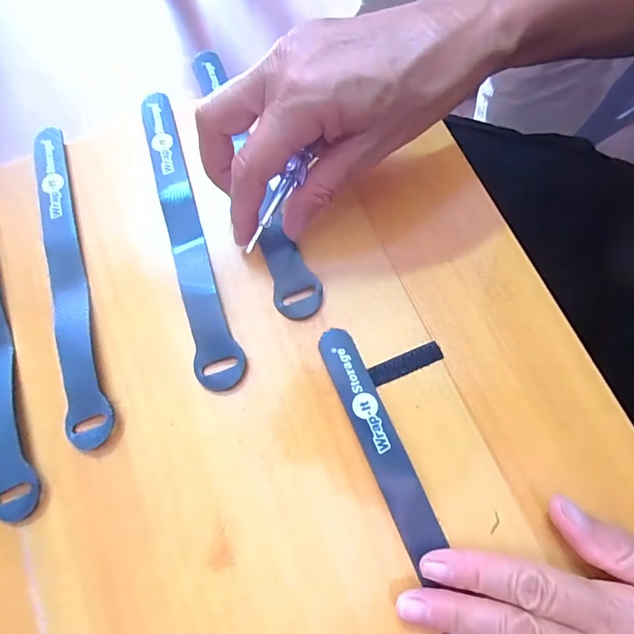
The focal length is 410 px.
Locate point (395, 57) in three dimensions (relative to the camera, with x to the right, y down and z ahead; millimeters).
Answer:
(33, -108, 171)

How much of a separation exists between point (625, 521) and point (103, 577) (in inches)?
9.98

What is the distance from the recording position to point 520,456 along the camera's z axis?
20.9cm

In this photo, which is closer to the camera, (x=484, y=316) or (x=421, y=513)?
(x=421, y=513)

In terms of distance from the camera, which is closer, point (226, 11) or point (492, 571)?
point (492, 571)

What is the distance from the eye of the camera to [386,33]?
0.173m

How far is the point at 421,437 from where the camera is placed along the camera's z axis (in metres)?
0.209

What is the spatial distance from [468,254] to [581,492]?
0.448 ft

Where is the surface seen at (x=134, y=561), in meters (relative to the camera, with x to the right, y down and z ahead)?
(-0.086, 0.114, 0.193)

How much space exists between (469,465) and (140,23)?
1.242 m

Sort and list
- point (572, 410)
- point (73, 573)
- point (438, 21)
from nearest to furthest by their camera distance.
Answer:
point (438, 21), point (73, 573), point (572, 410)

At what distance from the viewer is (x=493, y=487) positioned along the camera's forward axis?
0.668ft

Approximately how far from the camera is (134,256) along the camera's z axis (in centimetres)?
23.9

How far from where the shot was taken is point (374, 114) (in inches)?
7.01

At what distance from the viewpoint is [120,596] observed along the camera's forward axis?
189 mm

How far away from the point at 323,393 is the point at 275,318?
4.9cm

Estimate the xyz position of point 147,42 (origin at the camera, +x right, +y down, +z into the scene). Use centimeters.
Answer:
(-42.9, -69.4, 103.8)

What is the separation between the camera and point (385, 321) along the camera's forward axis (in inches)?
9.01

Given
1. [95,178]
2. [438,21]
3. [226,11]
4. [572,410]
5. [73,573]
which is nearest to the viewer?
[438,21]

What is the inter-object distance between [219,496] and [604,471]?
194 millimetres

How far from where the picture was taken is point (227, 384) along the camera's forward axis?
0.215 metres

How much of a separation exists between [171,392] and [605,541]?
212mm

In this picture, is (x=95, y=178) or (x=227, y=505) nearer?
(x=227, y=505)
